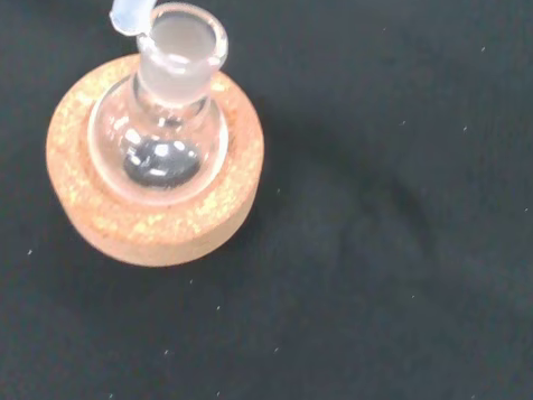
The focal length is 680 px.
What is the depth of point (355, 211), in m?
0.289
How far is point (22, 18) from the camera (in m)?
0.294
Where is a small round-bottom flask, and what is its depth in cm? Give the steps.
Position in the image: (157, 124)
Endpoints: (96, 104), (215, 104)
Size in the image = 215 − 96 = 119 px
True size ≈ 4.2 cm
Distance = focal length × true size ÷ size in the image = 680 × 4.2 ÷ 119 = 24.0 cm
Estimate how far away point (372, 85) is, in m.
0.314
